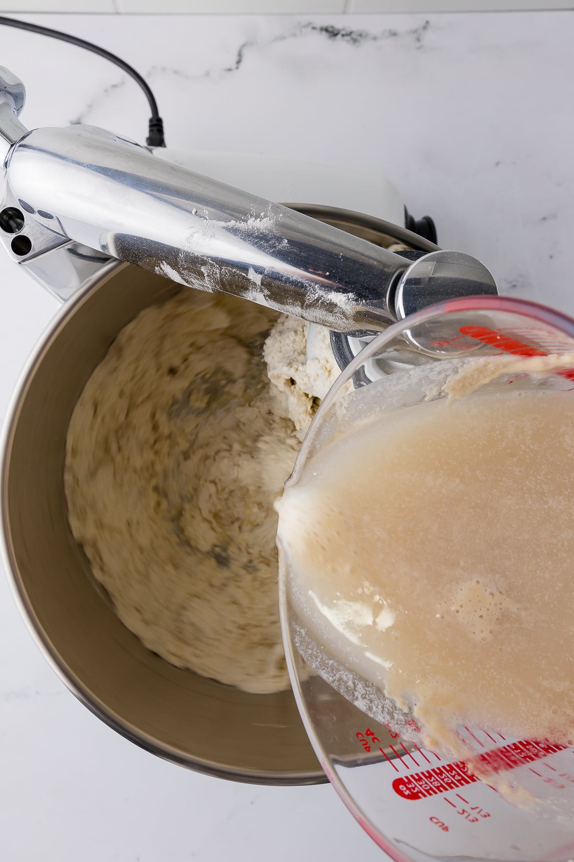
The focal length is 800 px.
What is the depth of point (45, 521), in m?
0.326
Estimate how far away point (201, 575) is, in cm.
36.8
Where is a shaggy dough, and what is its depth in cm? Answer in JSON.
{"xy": [192, 479], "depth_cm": 37.5}
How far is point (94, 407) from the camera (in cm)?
34.0
